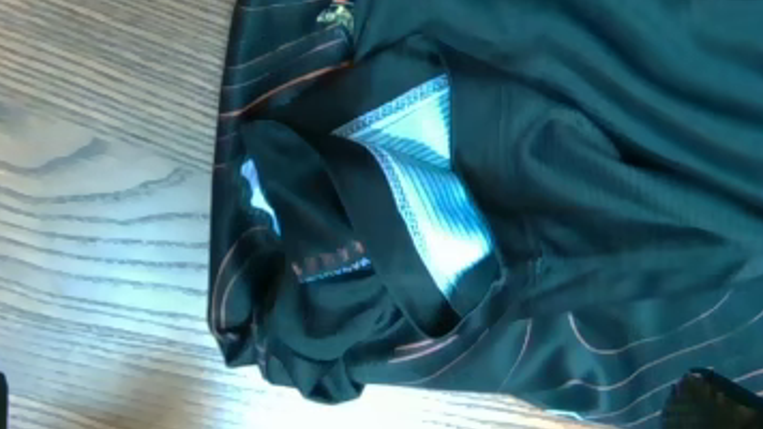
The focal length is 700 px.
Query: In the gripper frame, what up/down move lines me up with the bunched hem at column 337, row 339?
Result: 3.8 in down
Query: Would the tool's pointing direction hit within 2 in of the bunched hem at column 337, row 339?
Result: no
